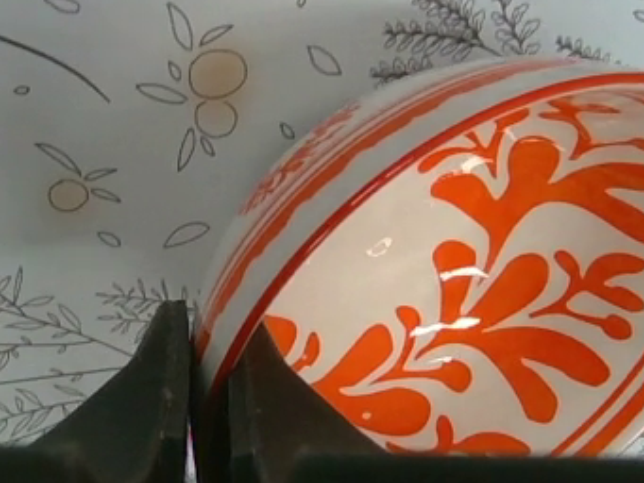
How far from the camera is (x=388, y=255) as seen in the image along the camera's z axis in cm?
17.3

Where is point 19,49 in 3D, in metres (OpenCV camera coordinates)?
(-0.060, -0.038, 0.141)

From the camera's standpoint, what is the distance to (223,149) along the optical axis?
16.7 cm

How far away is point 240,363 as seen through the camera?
0.11 metres

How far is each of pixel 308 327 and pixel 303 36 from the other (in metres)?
0.06

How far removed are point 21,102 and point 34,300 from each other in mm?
48

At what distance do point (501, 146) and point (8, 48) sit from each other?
0.10m

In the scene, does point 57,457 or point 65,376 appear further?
point 65,376

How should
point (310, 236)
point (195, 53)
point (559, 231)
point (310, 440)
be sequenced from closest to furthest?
point (310, 440)
point (310, 236)
point (195, 53)
point (559, 231)

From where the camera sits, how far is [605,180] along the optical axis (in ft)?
0.55

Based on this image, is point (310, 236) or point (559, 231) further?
point (559, 231)

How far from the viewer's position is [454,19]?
17.2cm

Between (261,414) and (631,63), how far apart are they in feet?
0.49

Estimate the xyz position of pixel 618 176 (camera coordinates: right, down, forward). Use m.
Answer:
(0.062, -0.014, 0.166)

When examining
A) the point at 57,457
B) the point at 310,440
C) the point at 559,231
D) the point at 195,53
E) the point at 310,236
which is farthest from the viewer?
the point at 559,231

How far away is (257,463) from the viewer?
7.0cm

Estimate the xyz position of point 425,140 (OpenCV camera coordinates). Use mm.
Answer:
(15, -15, 109)

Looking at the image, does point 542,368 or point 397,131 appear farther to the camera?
point 542,368

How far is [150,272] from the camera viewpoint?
175 millimetres

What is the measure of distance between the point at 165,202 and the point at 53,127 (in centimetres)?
3.1

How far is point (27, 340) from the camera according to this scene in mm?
171

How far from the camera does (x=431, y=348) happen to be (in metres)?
0.18
